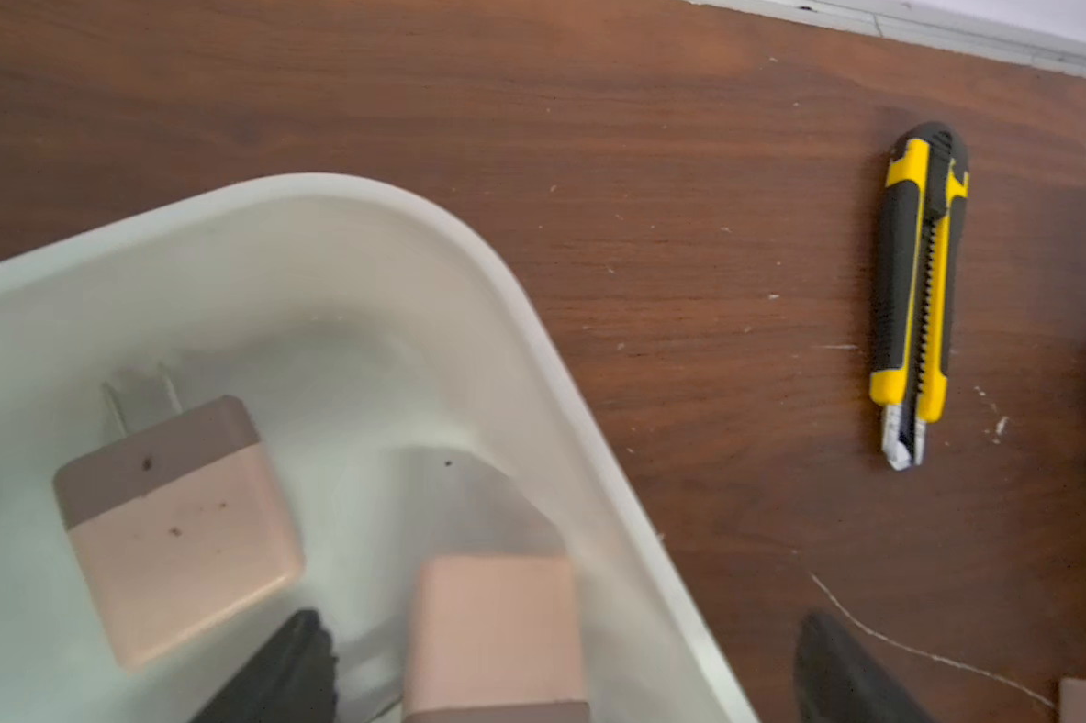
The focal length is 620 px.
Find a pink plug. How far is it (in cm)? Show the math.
Location: (496, 657)
Edges: (407, 665), (583, 665)
Size in pixels = 583 - 407 = 176 px
Actual size ≈ 4.3 cm
Distance = focal length × actual size / size in pixels = 620 × 4.3 / 176 = 15.1 cm
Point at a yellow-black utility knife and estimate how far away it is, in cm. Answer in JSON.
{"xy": [916, 294], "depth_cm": 26.7}
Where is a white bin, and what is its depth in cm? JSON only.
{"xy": [509, 285], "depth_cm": 14.5}
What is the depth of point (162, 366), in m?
0.164
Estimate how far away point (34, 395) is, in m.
0.142
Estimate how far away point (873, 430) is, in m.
0.253
